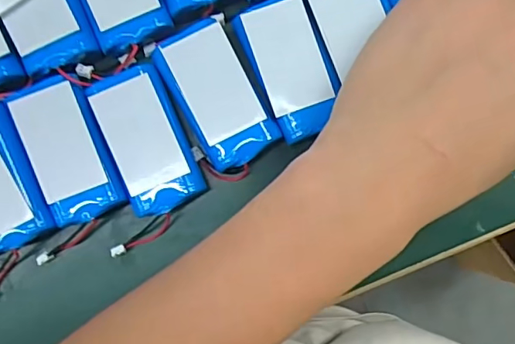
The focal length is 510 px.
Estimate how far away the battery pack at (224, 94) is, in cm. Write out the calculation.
Edge pixels: (179, 32), (251, 161)
Actual size ≈ 7.1 cm
Apparent size = sqrt((251 - 179)^2 + (161 - 32)^2) = 148 px
Depth = focal length * actual size / apparent size = 510 * 7.1 / 148 = 24.5 cm
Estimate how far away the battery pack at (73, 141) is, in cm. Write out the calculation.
Edge pixels: (38, 82), (95, 218)
Actual size ≈ 7.0 cm
Apparent size = sqrt((95 - 38)^2 + (218 - 82)^2) = 147 px
Depth = focal length * actual size / apparent size = 510 * 7.0 / 147 = 24.3 cm
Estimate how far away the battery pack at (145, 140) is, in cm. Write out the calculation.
Edge pixels: (118, 73), (174, 208)
Actual size ≈ 7.0 cm
Apparent size = sqrt((174 - 118)^2 + (208 - 73)^2) = 146 px
Depth = focal length * actual size / apparent size = 510 * 7.0 / 146 = 24.5 cm
